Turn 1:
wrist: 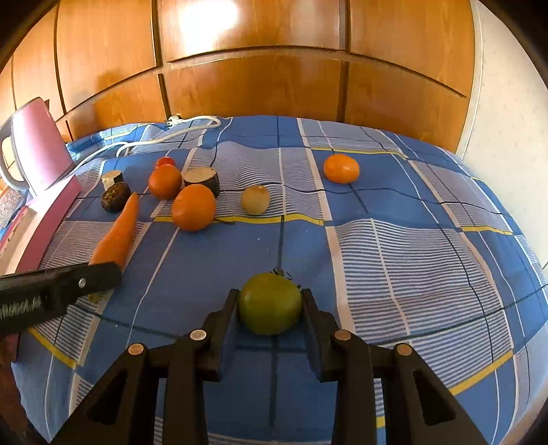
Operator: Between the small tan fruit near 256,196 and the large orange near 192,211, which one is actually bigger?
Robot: the large orange
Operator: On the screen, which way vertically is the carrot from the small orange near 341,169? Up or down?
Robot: down
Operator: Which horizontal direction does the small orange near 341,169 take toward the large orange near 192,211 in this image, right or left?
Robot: left
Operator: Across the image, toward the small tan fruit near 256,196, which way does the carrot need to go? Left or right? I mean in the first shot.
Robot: right
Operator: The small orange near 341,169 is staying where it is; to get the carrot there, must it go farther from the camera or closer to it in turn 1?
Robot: farther
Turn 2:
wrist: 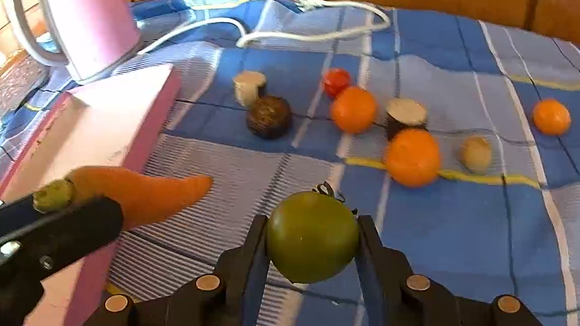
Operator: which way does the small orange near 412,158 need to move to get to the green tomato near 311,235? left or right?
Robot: left
